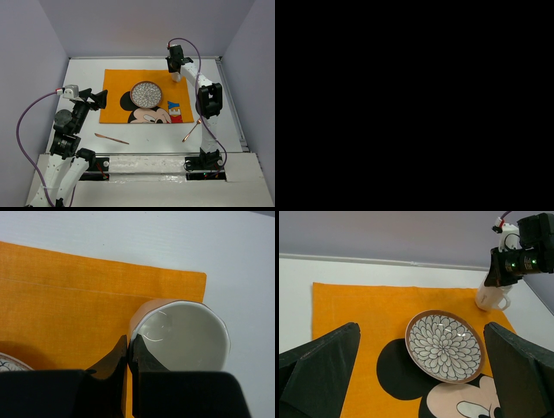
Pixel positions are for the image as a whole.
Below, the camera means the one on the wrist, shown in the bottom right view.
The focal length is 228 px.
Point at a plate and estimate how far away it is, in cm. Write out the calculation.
Pixel: (444, 346)
Edge pixels: (407, 325), (482, 368)
Apparent size = sqrt((482 - 407)^2 + (368 - 325)^2) = 86 px
Actual size ≈ 20.4 cm
Depth = focal length * actual size / apparent size = 228 * 20.4 / 86 = 54.1 cm
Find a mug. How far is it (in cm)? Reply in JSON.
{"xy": [492, 297], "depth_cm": 67.7}
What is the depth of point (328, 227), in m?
0.633
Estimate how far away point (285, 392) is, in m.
0.075
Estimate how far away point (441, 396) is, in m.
0.479
